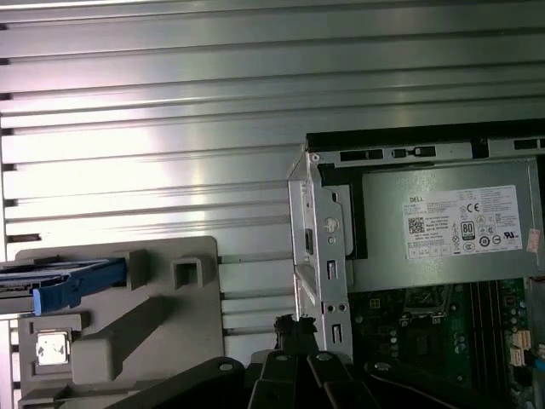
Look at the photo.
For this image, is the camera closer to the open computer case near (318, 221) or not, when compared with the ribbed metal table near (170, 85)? Yes.
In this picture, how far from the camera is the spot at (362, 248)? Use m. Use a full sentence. The distance between the lens and the spot at (362, 248) is 0.206 m.
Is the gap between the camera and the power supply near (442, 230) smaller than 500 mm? Yes.
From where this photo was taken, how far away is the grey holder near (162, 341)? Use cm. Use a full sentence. The grey holder near (162, 341) is at a depth of 36.1 cm.
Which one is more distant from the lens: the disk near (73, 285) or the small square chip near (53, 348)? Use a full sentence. Comparing the small square chip near (53, 348) and the disk near (73, 285), the more distant object is the small square chip.
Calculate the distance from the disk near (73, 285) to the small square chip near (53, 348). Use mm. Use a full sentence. The Euclidean distance from the disk near (73, 285) to the small square chip near (53, 348) measures 165 mm.
